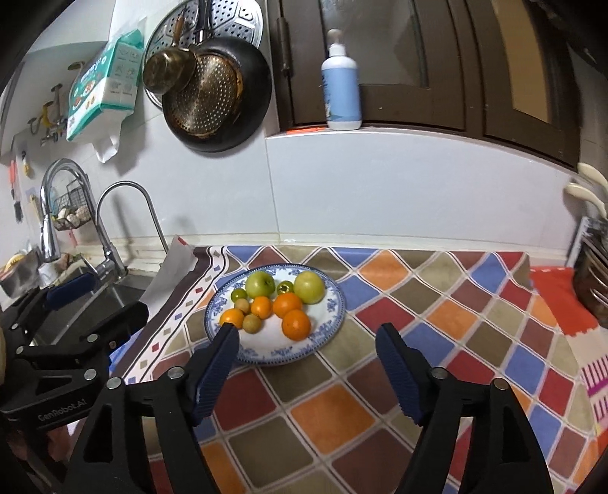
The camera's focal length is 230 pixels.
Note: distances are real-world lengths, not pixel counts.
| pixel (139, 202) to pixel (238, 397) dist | 54 centimetres. |
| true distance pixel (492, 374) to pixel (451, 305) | 14 centimetres. |
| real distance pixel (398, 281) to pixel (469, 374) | 21 centimetres. |
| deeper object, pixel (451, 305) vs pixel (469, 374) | Pixel (451, 305). |
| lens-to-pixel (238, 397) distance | 23 centimetres. |
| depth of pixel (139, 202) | 49 centimetres. |
